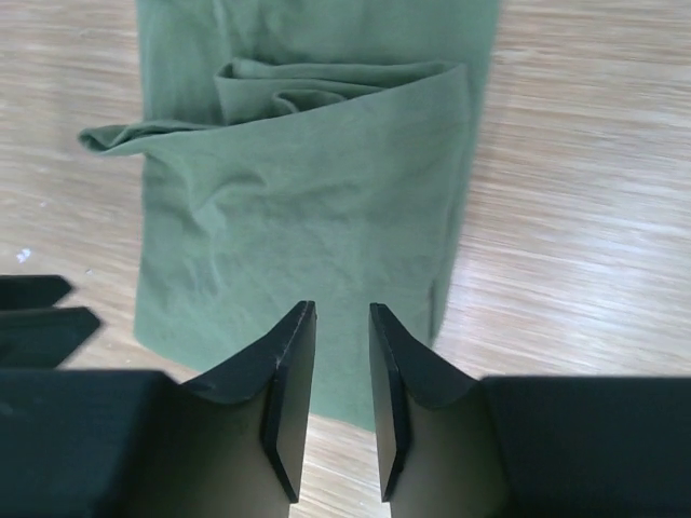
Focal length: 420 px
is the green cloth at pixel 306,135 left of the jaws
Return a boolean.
True
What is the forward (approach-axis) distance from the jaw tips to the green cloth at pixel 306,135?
80 mm
